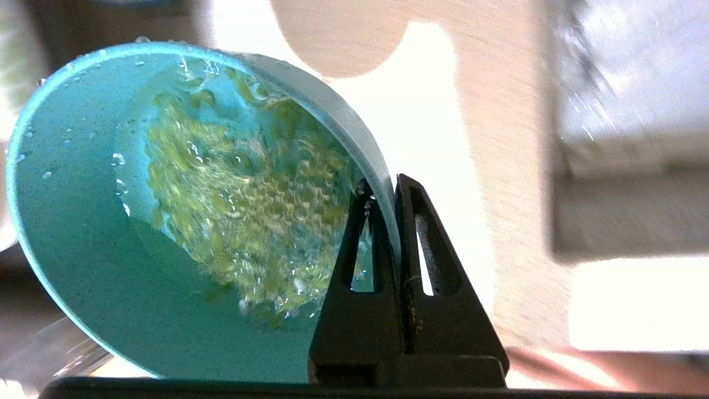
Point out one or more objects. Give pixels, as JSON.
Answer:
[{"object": "bowl", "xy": [71, 221]}]

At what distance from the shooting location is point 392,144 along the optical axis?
34.4 centimetres

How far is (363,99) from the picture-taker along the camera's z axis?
33.5 cm

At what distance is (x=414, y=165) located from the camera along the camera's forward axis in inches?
13.60
